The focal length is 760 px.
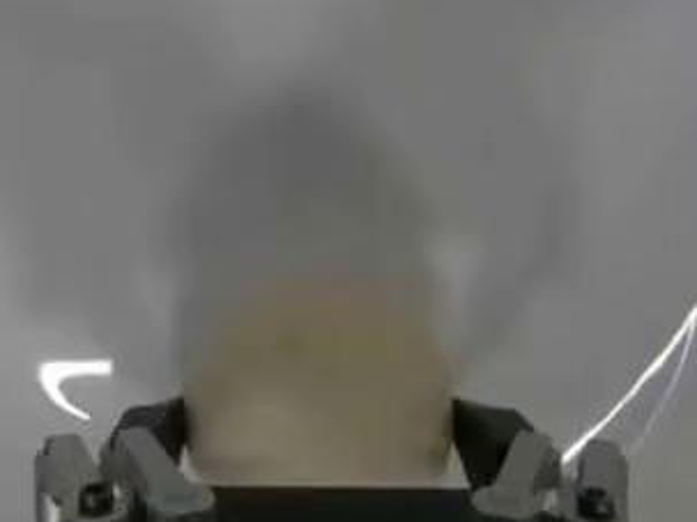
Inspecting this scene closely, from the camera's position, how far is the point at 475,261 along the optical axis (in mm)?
250

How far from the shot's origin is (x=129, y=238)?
0.228m

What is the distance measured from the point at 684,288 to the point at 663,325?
0.014 m

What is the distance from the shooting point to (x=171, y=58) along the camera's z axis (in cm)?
22.6

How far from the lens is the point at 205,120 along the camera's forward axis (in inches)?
9.05

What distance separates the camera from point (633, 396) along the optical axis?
266 millimetres

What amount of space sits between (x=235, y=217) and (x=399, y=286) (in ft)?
0.187

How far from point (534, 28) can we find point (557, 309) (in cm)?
9.2

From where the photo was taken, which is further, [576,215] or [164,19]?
[576,215]

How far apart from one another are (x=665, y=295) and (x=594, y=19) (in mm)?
95

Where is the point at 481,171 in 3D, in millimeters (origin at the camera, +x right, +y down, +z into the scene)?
(43, -29, 249)

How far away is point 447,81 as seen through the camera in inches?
9.60

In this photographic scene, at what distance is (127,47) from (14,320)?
0.091 metres

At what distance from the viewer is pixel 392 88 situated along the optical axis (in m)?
0.241

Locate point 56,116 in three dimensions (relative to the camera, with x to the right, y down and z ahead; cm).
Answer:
(-8.9, -4.4, 22.0)

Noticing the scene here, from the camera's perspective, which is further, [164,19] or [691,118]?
[691,118]

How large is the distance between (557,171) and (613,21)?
0.051 metres

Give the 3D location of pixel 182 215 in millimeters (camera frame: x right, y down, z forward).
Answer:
(-52, -14, 230)

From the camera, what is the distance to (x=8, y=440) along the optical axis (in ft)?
0.740

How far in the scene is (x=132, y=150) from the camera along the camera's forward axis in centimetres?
22.6

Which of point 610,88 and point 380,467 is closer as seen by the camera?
point 380,467
